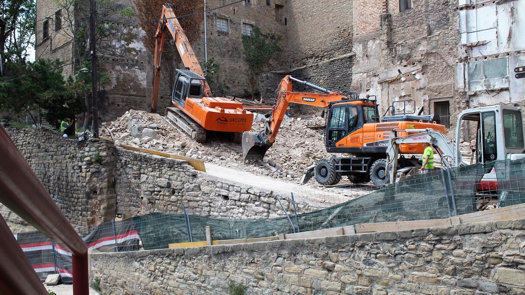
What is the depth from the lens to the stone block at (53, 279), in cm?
968.8
